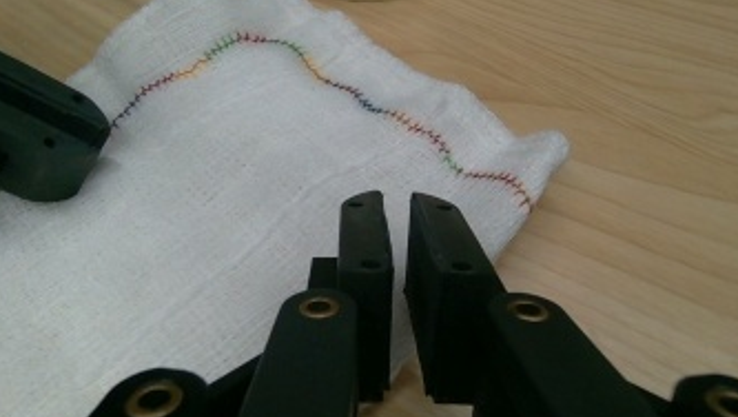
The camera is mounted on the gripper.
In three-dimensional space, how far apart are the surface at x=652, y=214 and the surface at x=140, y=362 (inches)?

Approximately 5.3 in

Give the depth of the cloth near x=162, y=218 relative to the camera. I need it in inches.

Approximately 4.5 in

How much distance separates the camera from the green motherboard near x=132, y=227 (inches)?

Not visible

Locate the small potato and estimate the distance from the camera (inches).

No small potato in this image

